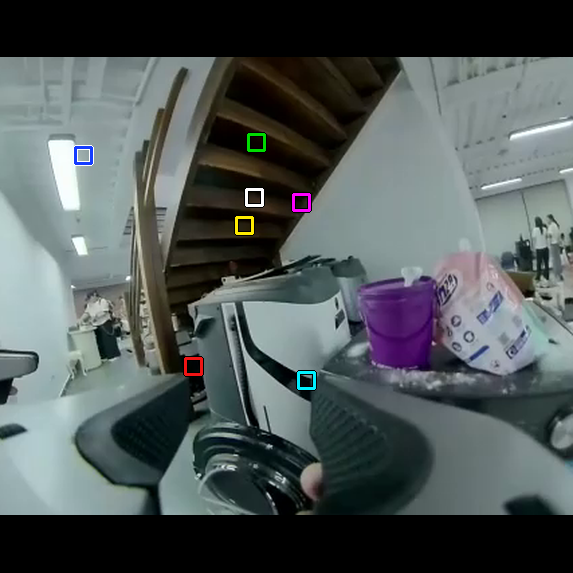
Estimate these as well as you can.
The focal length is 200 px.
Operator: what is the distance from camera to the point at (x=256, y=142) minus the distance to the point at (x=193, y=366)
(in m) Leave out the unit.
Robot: -0.59
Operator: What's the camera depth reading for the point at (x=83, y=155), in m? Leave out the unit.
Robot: 1.11
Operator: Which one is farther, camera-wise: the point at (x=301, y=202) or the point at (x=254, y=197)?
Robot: point at (x=301, y=202)
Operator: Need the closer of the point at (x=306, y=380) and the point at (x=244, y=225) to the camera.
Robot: point at (x=306, y=380)
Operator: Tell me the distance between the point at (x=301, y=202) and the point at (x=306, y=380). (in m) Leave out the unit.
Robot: 1.61
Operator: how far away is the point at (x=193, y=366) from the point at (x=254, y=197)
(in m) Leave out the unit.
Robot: 1.57
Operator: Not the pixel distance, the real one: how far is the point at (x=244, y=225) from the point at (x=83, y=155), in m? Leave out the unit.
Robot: 1.76
